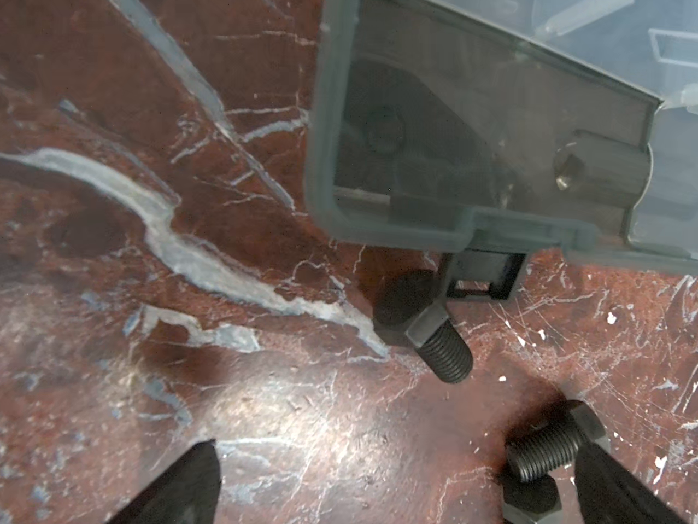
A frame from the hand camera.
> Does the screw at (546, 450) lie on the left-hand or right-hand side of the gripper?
right
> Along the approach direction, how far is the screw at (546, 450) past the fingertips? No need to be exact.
about 0.04 m
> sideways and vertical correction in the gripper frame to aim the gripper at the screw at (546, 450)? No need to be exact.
right: 0.06 m and down: 0.05 m
